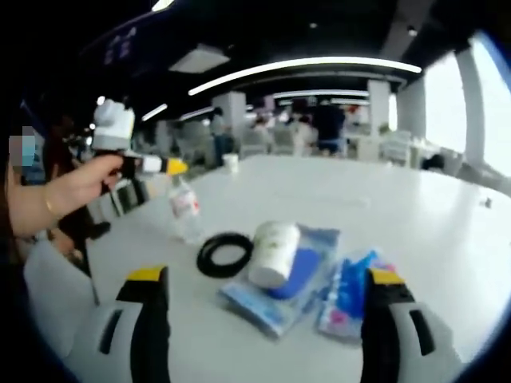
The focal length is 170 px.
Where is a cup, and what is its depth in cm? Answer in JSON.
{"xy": [231, 163], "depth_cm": 80.6}
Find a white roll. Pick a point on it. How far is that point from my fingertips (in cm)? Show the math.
Where the fingertips would meet: at (276, 263), depth ≈ 12.8 cm
White roll: at (277, 238), depth ≈ 22.3 cm
Forward = object depth - fingertip depth = 22.3 - 12.8 = 9.5 cm
Right of the fingertips ≈ 0.8 cm
Down from the fingertips ≈ 0.4 cm
Straight-line distance = √(forward² + right² + down²) = √(9.5² + 0.8² + 0.4²) = 9.5 cm
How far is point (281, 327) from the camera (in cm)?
15.3
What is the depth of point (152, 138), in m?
4.632
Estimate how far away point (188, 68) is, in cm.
250.2
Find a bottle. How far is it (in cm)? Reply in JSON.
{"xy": [181, 195], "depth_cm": 30.6}
